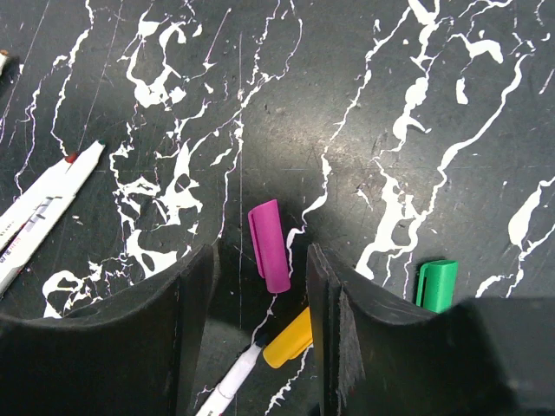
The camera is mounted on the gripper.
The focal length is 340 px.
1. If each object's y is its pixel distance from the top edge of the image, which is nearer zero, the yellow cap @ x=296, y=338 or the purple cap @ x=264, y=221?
The purple cap
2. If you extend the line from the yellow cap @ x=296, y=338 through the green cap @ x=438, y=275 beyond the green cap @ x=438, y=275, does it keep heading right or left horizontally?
Right
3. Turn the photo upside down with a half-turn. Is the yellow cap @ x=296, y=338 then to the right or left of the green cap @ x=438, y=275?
Right
